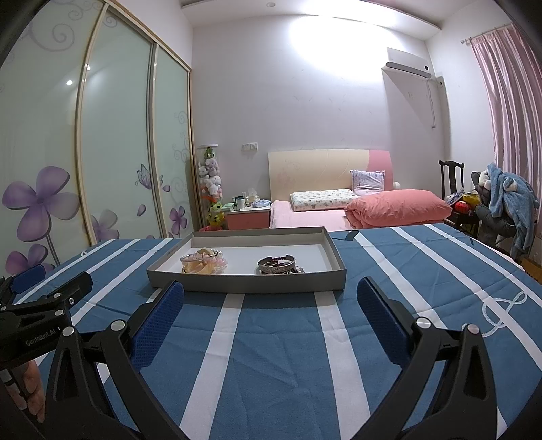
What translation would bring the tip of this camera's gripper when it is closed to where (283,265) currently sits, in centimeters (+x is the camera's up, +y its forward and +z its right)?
(-4.4, 23.0, 2.1)

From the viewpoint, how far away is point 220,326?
0.232 metres

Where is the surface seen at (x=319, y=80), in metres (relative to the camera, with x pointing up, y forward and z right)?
(1.653, 2.035, 0.579)

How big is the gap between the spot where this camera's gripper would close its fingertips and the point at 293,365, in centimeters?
11.8

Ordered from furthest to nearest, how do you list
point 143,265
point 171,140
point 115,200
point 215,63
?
point 215,63
point 171,140
point 115,200
point 143,265

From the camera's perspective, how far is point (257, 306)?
0.271m

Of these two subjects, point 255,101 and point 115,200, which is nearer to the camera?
point 115,200

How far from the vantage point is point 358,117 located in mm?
2127

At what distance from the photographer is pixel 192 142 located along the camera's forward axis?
7.340 ft

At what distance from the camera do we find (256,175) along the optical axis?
2.345 meters

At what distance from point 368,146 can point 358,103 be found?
55.0 cm

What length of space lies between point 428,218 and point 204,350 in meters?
1.413

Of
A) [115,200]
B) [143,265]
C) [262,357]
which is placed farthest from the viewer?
[115,200]

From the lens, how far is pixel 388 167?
2167 millimetres

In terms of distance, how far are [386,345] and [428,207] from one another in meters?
1.406

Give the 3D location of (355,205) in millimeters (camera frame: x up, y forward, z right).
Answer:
(97, 1408, 604)

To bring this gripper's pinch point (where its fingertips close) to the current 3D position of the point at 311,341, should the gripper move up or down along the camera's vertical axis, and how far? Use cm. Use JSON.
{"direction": "down", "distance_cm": 9.8}

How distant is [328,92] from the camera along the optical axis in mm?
2071

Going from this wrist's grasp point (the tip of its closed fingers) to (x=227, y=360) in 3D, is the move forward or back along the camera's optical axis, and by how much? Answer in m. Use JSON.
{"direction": "forward", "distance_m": 0.049}

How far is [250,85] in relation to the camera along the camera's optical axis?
82.16 inches

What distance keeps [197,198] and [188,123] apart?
0.916 meters

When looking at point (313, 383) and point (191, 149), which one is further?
point (191, 149)

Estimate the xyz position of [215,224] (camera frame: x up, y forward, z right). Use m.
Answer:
(-0.051, 2.257, -0.605)

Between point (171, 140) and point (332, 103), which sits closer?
point (171, 140)

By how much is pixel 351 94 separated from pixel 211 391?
273.7 centimetres

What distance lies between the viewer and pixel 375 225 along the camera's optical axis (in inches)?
45.43

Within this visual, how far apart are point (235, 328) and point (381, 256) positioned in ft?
1.004
